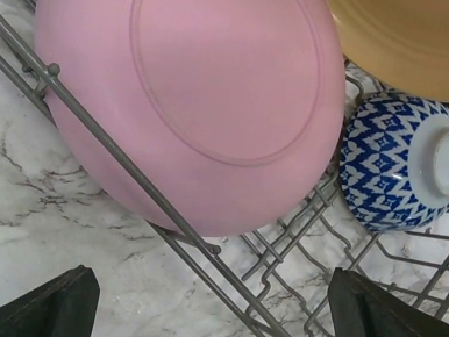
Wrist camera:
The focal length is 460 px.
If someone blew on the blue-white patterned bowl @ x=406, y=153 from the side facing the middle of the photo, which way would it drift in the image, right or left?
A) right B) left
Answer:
A
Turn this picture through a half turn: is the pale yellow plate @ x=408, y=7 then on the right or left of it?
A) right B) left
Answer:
B
